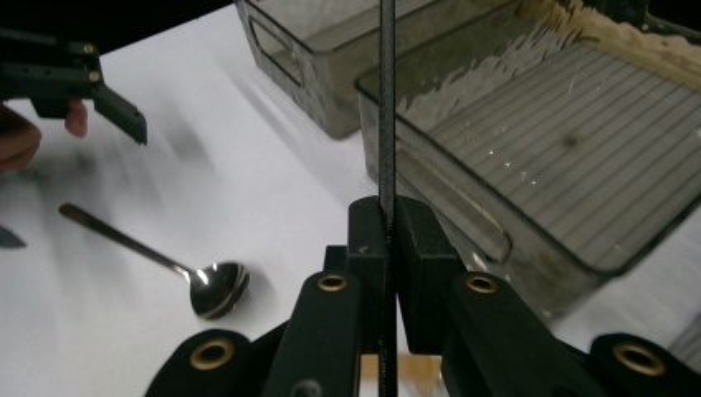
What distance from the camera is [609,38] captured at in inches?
12.15

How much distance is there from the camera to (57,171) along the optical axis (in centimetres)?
30.0

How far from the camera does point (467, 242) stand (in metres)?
0.186

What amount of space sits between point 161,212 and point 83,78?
98 mm

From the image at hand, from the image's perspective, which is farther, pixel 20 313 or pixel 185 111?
pixel 185 111

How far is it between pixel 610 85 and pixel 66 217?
1.423 feet

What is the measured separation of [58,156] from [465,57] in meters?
0.345

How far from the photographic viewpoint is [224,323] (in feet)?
0.674

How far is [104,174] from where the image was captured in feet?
0.958

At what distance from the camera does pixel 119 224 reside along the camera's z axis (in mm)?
259

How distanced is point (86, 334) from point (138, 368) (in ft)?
0.144

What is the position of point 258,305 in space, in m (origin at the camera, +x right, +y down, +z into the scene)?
(-0.053, 0.062, 0.210)

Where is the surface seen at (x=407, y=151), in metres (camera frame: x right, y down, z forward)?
(0.030, -0.025, 0.190)

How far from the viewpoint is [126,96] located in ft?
1.161

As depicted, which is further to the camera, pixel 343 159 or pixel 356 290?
pixel 343 159

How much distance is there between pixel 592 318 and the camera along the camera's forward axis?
184 millimetres

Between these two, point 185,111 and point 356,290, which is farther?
point 185,111

